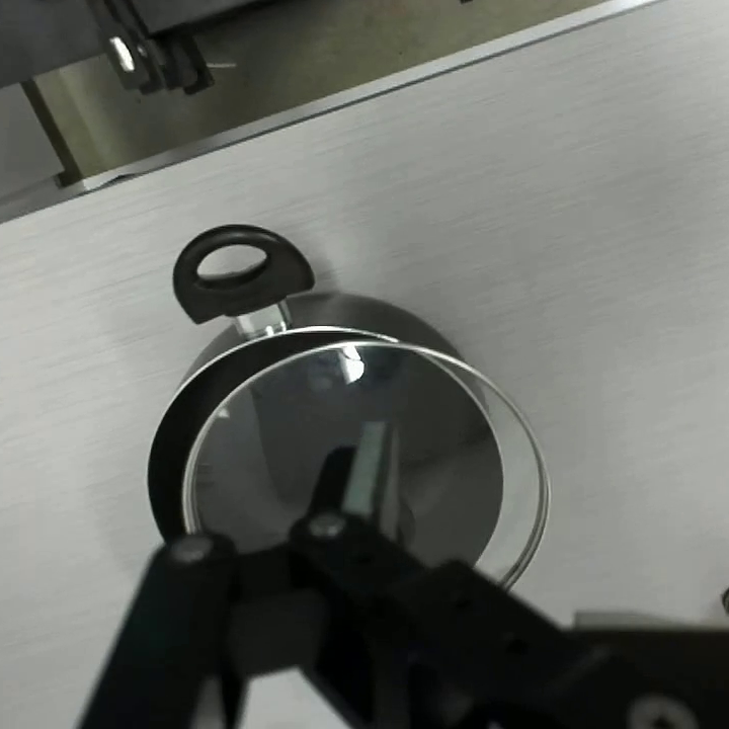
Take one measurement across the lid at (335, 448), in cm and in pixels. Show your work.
Physical size ≈ 23.1 cm
Endpoints: (200, 432), (546, 474)
Size in the image = sqrt((546 - 200)^2 + (474 - 432)^2) = 349 px
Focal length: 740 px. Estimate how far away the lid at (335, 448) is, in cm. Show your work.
Depth = focal length * physical size / size in the image = 740 * 23.1 / 349 = 49.0 cm
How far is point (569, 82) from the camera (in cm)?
51.9
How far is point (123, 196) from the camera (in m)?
0.525
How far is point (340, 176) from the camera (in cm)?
53.3
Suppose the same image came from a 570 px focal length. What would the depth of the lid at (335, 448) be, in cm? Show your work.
Depth = focal length * physical size / size in the image = 570 * 23.1 / 349 = 37.7 cm
